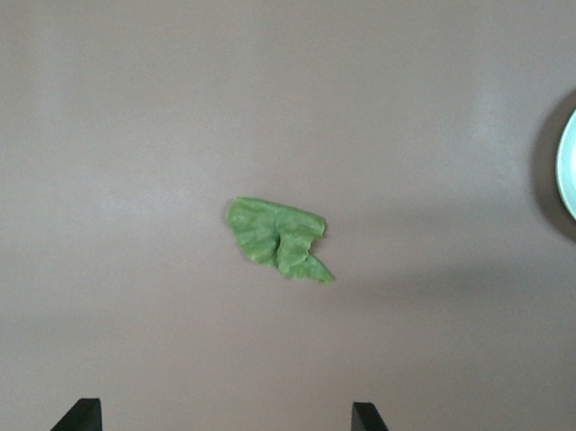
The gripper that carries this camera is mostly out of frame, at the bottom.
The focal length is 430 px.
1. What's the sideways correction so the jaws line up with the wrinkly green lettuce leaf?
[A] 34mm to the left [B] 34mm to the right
B
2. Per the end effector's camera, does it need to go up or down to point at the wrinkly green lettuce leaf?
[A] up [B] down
A
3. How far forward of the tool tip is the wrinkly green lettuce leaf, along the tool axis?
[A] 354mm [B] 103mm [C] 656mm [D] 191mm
A
